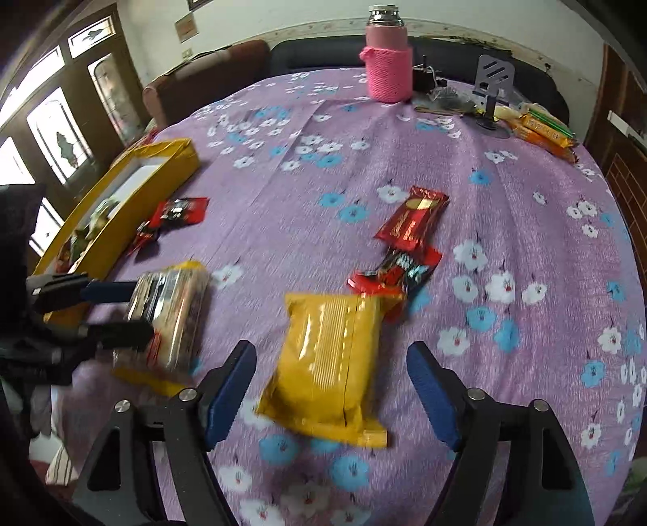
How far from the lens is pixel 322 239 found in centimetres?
18.3

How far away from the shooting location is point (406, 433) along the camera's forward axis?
10.5 cm

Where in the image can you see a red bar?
(413, 223)

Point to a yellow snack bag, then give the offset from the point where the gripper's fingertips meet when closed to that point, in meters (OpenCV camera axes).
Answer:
(328, 356), offset (-0.002, -0.002, -0.023)

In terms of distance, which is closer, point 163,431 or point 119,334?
point 163,431

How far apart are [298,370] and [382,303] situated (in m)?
0.056

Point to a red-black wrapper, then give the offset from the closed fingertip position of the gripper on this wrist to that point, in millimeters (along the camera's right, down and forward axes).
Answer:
(400,271), offset (41, -40, 14)

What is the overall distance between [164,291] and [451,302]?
0.637 feet

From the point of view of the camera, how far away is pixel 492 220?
16.0 cm

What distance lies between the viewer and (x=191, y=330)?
14.5 centimetres

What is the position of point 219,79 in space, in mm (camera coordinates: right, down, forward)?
(-694, -1248, 1068)

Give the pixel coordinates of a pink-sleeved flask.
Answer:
(388, 69)

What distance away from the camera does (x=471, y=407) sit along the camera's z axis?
0.202ft

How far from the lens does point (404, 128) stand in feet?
0.872

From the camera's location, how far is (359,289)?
0.143m

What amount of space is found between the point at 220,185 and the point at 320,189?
0.121 m

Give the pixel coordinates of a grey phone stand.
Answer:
[491,89]

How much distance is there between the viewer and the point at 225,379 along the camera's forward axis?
81 millimetres

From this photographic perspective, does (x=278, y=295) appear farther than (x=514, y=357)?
Yes

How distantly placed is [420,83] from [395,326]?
1.467ft

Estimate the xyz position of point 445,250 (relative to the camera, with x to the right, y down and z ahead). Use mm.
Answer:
(80, -19, 159)

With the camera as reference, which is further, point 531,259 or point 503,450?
point 531,259
